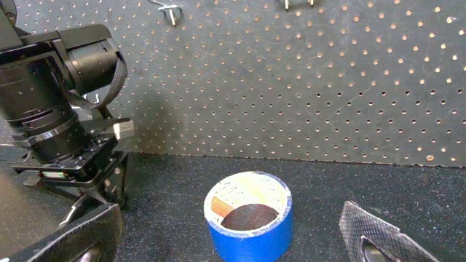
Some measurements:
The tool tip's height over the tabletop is 15.3 cm.
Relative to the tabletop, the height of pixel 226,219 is 0.0 cm.
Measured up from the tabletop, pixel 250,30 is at 18.6 cm.
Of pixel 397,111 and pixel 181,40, pixel 181,40 is higher.
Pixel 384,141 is 3.4 cm above the tabletop.
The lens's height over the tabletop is 22.7 cm.
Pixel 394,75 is 12.3 cm above the tabletop.
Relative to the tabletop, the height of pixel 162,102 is 8.5 cm.
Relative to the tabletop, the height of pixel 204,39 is 18.0 cm.
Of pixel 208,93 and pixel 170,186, pixel 208,93 is higher.
